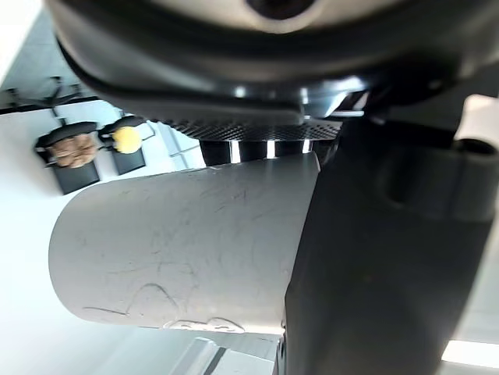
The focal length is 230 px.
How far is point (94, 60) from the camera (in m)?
0.044
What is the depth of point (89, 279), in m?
0.084
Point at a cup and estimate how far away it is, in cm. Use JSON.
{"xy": [178, 250], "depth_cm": 7.3}
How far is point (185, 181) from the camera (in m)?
0.080
